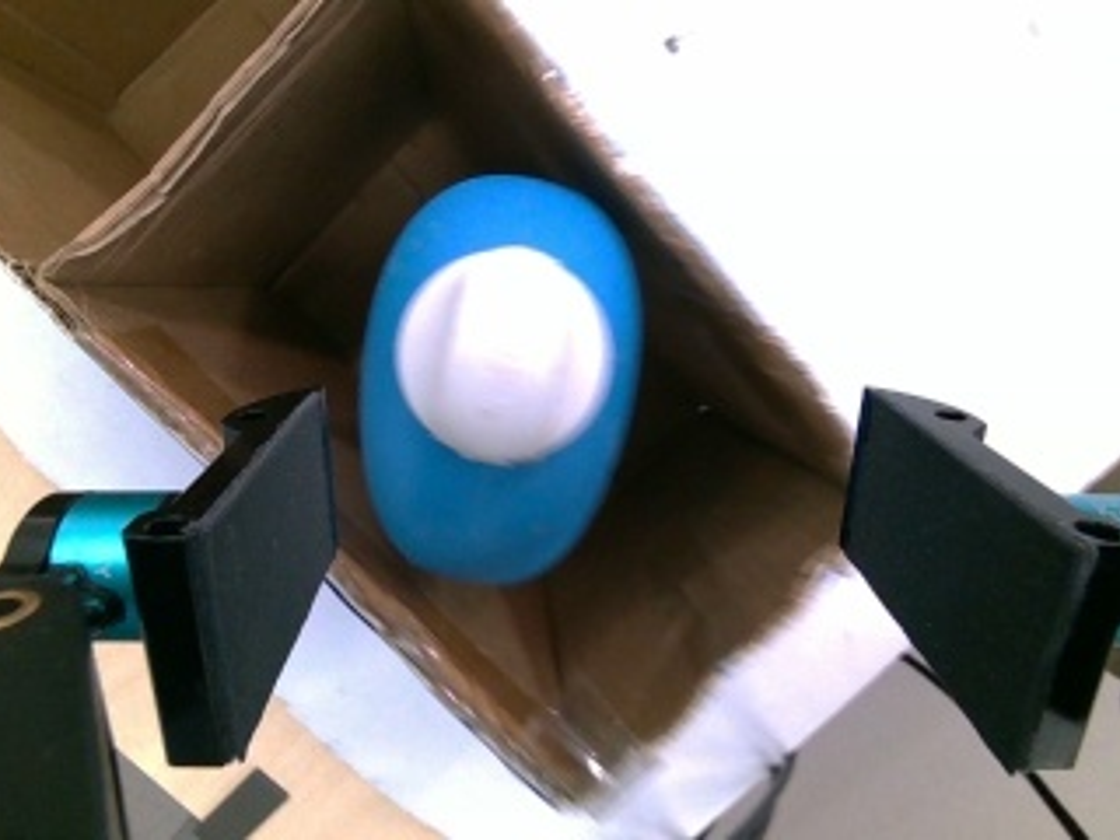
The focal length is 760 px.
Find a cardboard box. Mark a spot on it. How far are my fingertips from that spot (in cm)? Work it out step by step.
Where the fingertips would meet: at (590, 470), depth ≈ 11.4 cm
Cardboard box: at (187, 148), depth ≈ 14.1 cm
Forward = object depth − fingertip depth = 14.1 − 11.4 = 2.7 cm
Right of the fingertips ≈ -7.3 cm
Down from the fingertips ≈ -5.8 cm
Total distance = √(forward² + right² + down²) = √(2.7² + (-7.3)² + (-5.8)²) = 9.7 cm
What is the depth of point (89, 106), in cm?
27.5
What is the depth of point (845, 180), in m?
0.308
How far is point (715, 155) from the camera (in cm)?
30.5
